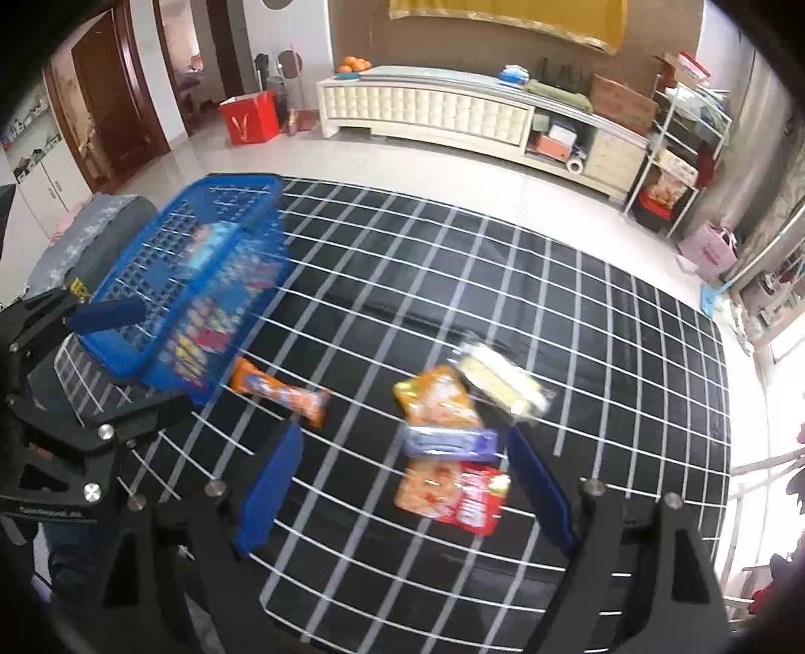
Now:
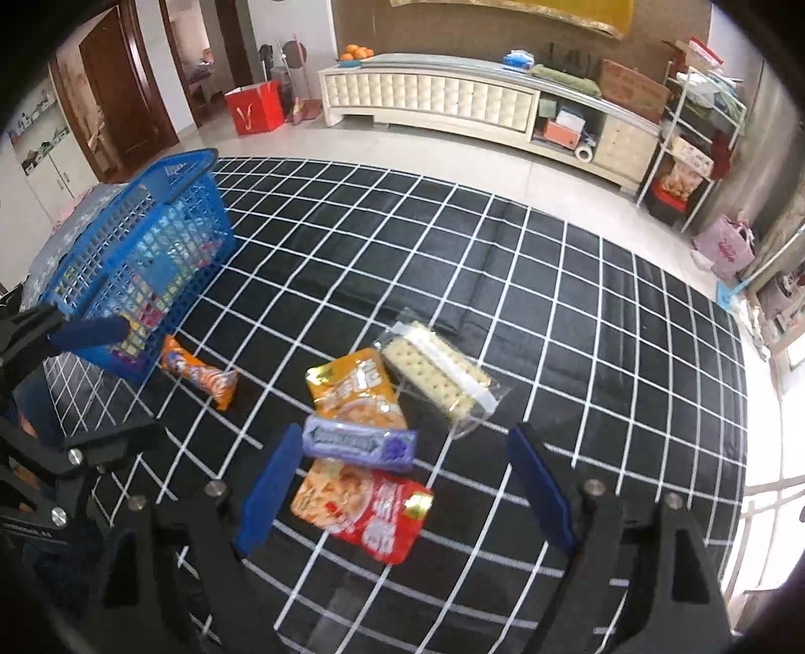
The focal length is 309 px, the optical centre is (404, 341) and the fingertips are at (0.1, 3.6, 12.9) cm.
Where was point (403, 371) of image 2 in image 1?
[475, 382]
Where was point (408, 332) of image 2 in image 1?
[474, 351]
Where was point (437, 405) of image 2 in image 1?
[504, 408]
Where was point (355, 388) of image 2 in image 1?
[438, 399]
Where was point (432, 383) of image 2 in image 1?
[499, 391]
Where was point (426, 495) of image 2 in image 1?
[504, 478]
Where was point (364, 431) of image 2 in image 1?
[455, 433]
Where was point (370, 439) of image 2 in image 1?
[463, 438]
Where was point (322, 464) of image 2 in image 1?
[417, 463]
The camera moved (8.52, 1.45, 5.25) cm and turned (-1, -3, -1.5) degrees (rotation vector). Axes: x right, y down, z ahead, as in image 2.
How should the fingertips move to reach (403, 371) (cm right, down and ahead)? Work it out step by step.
Match in image 1: (475, 382)
Lens distortion: small
With the camera's turn undone = (475, 382) rotated by (1, 3, 1.5) degrees = (491, 379)
Shift in x = 491 − 403 = 88 px
Pixels from centre = 491 − 404 = 87 px
Depth = (focal length × move right − pixels from centre × move ahead) ÷ shift = (309 × 8.52 − 87 × 5.25) ÷ 88 = (2632.68 − 456.75) ÷ 88 = 2175.93 ÷ 88 = 24.7 cm
Right of the camera = (x − centre x) × depth ÷ focal length = (403 − 404) × 24.7 ÷ 309 = -0.1 cm
Down from the camera = (y − centre y) × depth ÷ focal length = (371 − 341) × 24.7 ÷ 309 = 2.4 cm
Offset = (right, down, depth) − fingertips = (-0.1, 2.4, 24.7) − (0.1, 3.6, 12.9) = (-0.2, -1.2, 11.8) cm
Between the fingers? no
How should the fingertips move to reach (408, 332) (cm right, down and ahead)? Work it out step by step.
Match in image 1: (474, 351)
Lens distortion: small
With the camera's turn undone = (474, 351) rotated by (1, 3, 1.5) degrees = (491, 348)
Shift in x = 491 − 408 = 83 px
Pixels from centre = 491 − 404 = 87 px
Depth = (focal length × move right − pixels from centre × move ahead) ÷ shift = (309 × 8.52 − 87 × 5.25) ÷ 83 = (2632.68 − 456.75) ÷ 83 = 2175.93 ÷ 83 = 26.2 cm
Right of the camera = (x − centre x) × depth ÷ focal length = (408 − 404) × 26.2 ÷ 309 = 0.3 cm
Down from the camera = (y − centre y) × depth ÷ focal length = (332 − 341) × 26.2 ÷ 309 = -0.8 cm
Offset = (right, down, depth) − fingertips = (0.3, -0.8, 26.2) − (0.1, 3.6, 12.9) = (0.2, -4.4, 13.3) cm
Between the fingers? no
